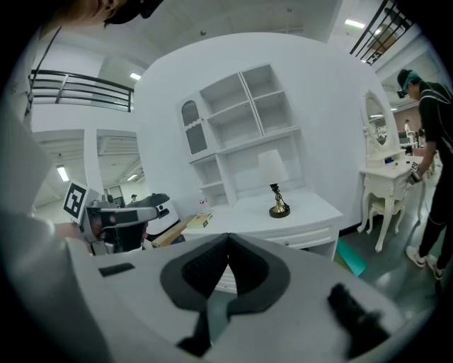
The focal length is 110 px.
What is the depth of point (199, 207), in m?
1.358
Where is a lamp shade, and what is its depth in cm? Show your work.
Pixel: (272, 171)
Edges: (266, 152), (276, 183)
Apparent size = sqrt((276 - 266)^2 + (183 - 152)^2) = 33 px
Real size: about 17.3 cm
Depth = focal length * real size / apparent size = 110 * 17.3 / 33 = 57.7 cm
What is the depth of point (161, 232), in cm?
103.7
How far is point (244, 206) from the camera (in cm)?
91.1
